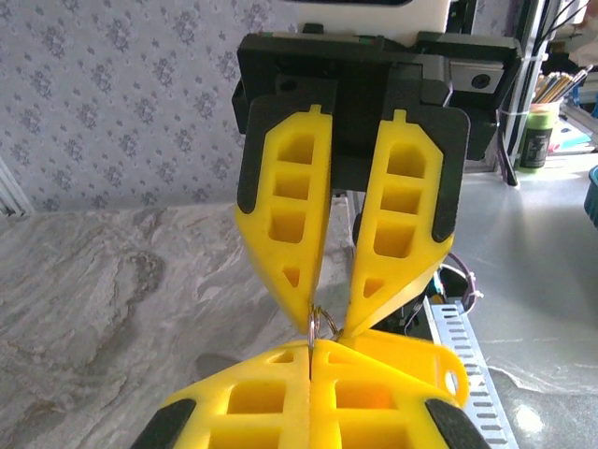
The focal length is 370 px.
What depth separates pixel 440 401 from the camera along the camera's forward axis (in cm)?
6.3

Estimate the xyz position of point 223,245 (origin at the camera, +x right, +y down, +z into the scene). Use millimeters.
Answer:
(-129, 33, 595)

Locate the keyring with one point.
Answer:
(320, 324)

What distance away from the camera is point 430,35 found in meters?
0.126

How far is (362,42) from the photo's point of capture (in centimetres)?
12.4

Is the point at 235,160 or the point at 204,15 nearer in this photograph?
the point at 204,15

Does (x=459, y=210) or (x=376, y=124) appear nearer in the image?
(x=376, y=124)

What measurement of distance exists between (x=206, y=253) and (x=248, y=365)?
0.525m

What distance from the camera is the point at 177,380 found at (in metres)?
0.409

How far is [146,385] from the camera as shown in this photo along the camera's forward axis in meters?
0.407

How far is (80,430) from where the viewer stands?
0.372m

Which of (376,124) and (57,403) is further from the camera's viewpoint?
(57,403)

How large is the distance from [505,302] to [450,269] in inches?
3.16

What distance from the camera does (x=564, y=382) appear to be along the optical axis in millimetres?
366

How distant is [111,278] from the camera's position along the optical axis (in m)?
0.556

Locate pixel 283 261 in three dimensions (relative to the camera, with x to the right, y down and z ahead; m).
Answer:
(-0.006, 0.010, 0.104)

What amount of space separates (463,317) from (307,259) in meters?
0.403

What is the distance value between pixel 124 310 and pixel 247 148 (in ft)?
1.550
